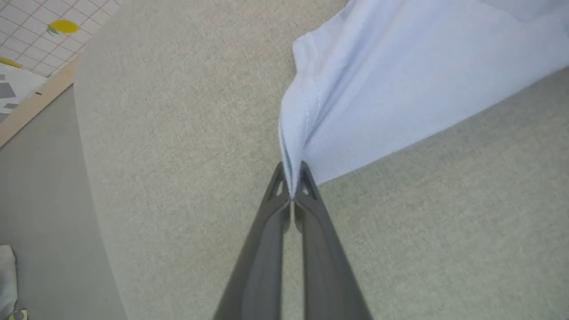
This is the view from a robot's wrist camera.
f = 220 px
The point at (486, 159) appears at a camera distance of 5.4 inches.
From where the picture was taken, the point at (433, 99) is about 5.8 inches away.
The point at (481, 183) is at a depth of 5.4 inches.
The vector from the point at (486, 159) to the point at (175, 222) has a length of 9.7 inches.
